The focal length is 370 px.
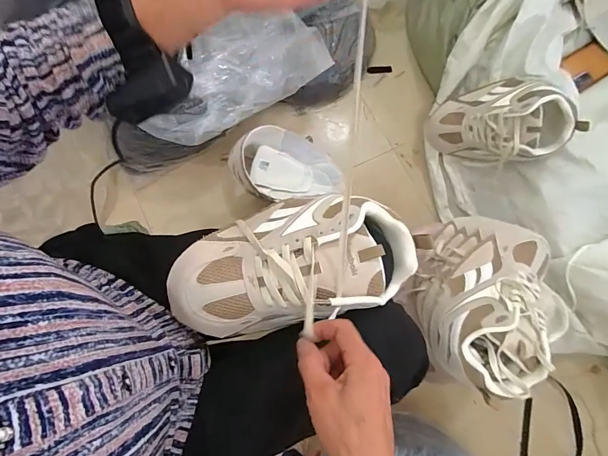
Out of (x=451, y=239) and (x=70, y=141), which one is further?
(x=70, y=141)

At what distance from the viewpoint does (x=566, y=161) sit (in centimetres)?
81.3

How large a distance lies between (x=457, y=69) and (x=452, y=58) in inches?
0.97

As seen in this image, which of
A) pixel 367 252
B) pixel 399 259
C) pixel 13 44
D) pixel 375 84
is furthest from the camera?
pixel 375 84

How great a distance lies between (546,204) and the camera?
80.1cm

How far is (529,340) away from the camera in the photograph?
500 mm

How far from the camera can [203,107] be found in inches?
27.60

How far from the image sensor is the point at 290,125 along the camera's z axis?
89.7 cm

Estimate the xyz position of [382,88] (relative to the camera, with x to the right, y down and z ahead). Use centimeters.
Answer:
(19.6, -36.0, 97.2)

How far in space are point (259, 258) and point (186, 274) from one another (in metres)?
0.076

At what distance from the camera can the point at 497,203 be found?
82.3 cm

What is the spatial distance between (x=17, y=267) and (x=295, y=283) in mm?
229

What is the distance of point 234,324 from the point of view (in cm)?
38.1

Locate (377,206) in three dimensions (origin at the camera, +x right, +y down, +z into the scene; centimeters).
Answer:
(7.9, -2.3, 41.3)

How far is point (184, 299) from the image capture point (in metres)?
0.357

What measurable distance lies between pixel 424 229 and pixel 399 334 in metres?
0.321

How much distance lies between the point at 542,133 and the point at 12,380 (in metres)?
0.875

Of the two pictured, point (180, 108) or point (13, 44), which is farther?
point (180, 108)

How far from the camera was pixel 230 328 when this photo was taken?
0.386 meters

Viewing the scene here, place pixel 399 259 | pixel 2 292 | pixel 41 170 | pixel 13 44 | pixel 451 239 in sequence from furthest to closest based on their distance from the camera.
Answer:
pixel 41 170 > pixel 451 239 > pixel 399 259 > pixel 13 44 > pixel 2 292

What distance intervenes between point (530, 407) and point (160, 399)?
85.2 cm

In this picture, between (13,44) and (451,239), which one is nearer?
(13,44)

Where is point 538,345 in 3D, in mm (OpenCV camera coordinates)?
(295, 149, 501)
